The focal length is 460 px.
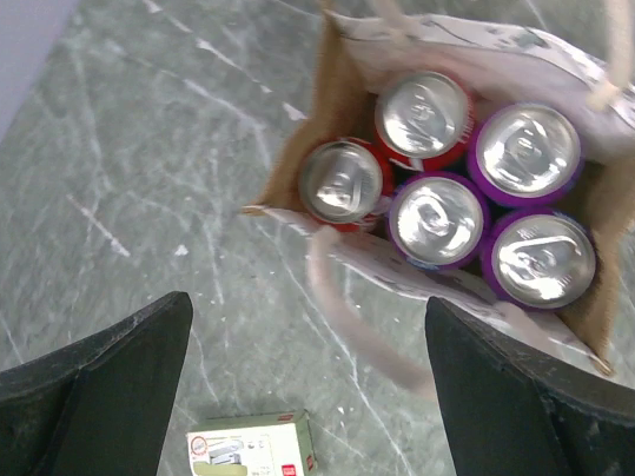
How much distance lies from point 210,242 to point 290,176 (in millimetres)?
194

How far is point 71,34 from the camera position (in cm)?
50.3

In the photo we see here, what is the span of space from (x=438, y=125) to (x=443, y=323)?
185mm

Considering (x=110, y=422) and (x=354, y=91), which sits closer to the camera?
(x=110, y=422)

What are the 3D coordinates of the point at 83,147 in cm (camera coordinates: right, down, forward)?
(-25.8, -9.9, 50.3)

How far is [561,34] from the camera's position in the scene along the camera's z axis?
369 mm

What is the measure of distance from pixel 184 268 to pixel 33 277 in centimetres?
20.2

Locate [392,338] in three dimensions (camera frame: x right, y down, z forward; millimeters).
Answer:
(67, 90, 412)

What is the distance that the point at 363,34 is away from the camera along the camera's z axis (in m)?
0.27

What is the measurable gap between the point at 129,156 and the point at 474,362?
460 mm

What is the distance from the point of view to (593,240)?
26.9cm

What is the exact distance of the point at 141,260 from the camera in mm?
484

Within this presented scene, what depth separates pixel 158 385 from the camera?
11.6 cm

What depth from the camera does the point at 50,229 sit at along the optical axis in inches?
20.39

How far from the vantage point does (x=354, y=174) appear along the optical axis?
0.30 metres

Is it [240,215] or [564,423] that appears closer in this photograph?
[564,423]

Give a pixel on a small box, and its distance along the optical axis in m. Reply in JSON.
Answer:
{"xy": [251, 449], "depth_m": 0.413}

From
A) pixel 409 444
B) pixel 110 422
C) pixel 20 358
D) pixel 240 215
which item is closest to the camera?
pixel 110 422
